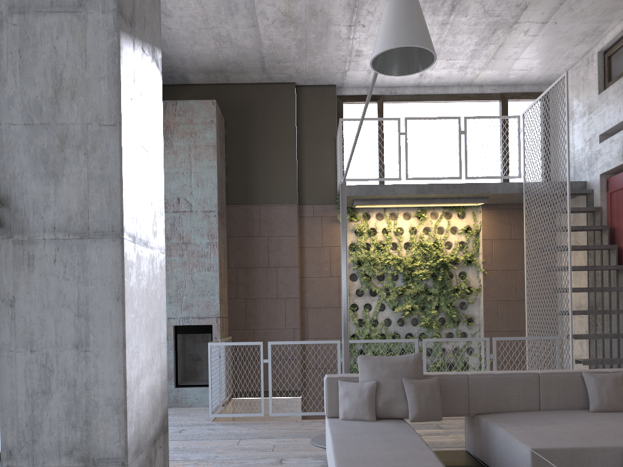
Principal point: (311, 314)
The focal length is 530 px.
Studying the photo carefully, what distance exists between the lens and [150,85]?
6.68 ft

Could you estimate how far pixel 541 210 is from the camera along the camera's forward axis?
7238 millimetres

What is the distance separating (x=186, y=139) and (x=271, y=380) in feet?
12.6

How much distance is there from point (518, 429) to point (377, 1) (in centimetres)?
533

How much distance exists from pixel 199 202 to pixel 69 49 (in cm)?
627

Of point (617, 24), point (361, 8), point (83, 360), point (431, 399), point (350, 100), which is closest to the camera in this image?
point (83, 360)

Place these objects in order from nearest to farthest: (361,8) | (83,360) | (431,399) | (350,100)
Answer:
1. (83,360)
2. (431,399)
3. (361,8)
4. (350,100)

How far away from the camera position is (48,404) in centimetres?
170

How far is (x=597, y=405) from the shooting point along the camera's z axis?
448 cm

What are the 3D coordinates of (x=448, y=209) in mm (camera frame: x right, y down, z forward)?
(2288, -1749, 8938)

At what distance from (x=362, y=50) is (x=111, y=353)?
728 cm

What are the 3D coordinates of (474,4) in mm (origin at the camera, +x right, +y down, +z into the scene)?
(2006, -3815, 6577)

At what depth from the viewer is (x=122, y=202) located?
1711 millimetres

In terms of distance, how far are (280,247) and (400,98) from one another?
10.6 feet

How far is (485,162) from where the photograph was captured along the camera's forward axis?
8.97 metres

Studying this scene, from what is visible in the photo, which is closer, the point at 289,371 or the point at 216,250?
the point at 216,250

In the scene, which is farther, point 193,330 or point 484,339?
point 193,330

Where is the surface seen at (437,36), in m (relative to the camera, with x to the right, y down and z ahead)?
(1.73, -3.81, 7.34)

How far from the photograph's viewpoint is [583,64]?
7.97 meters

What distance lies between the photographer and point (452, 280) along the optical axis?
29.3 feet

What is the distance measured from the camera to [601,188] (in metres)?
7.59

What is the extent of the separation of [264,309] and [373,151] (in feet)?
10.5
